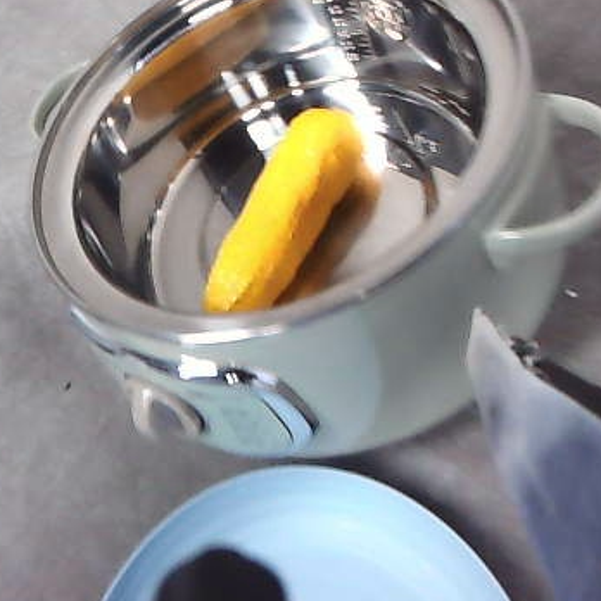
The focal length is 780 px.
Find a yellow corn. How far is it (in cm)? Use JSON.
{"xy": [311, 170], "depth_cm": 39.2}
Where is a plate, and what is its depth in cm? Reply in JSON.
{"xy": [351, 546], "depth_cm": 35.0}
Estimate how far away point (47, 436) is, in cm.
46.3
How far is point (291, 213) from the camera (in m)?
0.384
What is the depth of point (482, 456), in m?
0.358
